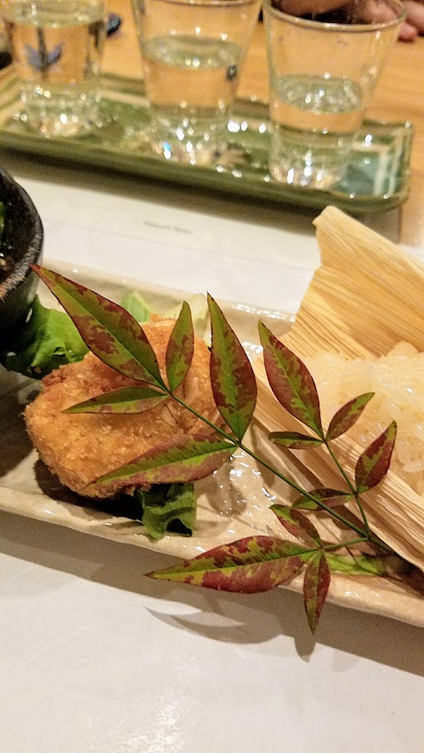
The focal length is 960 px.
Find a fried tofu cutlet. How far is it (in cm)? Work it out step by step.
Position in the image: (109, 431)
Edges: (37, 449), (208, 374)
Size in the image = sqrt((208 - 37)**2 + (449 - 374)**2) = 187 px
True size ~ 6.0 cm
Depth = focal length * true size / size in the image = 960 * 6.0 / 187 = 30.8 cm
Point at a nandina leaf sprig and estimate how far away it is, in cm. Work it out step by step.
Position in the image: (225, 439)
Edges: (37, 266), (356, 573)
Size in the image = sqrt((356 - 37)**2 + (573 - 266)**2) = 443 px
True size ~ 13.5 cm
Depth = focal length * true size / size in the image = 960 * 13.5 / 443 = 29.3 cm
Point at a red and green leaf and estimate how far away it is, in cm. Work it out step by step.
Position in the image: (240, 566)
Edges: (148, 576), (307, 555)
Size in the image = sqrt((307 - 148)**2 + (576 - 555)**2) = 160 px
True size ~ 4.6 cm
Depth = focal length * true size / size in the image = 960 * 4.6 / 160 = 27.6 cm
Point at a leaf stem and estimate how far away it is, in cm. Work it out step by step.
Position in the image: (282, 477)
Edges: (165, 388), (392, 552)
Size in the image = sqrt((392 - 165)**2 + (552 - 388)**2) = 280 px
True size ~ 8.7 cm
Depth = focal length * true size / size in the image = 960 * 8.7 / 280 = 29.8 cm
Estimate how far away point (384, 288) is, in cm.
36.4
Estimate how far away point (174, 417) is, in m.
0.31
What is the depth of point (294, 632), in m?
0.29
